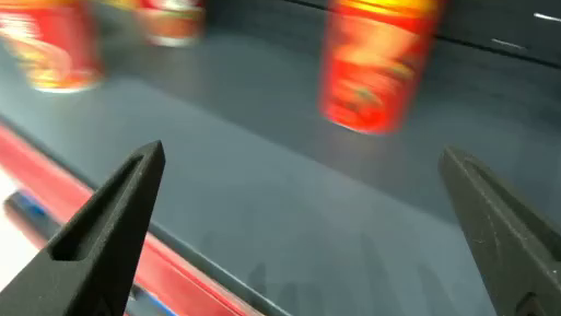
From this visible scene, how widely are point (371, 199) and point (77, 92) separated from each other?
32.9cm

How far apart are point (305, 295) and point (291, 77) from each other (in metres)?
0.25

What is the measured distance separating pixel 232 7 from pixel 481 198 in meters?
0.47

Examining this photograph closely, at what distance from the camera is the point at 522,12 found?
329 mm

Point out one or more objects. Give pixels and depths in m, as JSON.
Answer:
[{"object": "shelf", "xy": [257, 197], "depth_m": 0.288}, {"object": "shelved can", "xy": [384, 44], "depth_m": 0.295}]

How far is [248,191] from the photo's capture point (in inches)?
11.47

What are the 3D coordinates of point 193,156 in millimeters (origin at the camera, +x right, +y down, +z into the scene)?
(-77, -1, 318)

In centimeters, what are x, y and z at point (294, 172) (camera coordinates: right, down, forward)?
(1.2, 1.2, 30.7)

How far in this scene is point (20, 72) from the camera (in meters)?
0.42

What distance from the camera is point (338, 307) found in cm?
22.7

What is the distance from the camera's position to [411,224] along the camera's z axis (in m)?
0.27

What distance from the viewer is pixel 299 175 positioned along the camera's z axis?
1.003 feet

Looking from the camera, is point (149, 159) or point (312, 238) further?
point (312, 238)

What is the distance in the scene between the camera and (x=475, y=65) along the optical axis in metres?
0.38

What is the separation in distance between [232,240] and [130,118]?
0.588ft

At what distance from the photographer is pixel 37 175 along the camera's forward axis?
1.086 ft

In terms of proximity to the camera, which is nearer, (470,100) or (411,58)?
(411,58)

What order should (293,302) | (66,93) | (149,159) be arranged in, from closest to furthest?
(149,159) → (293,302) → (66,93)
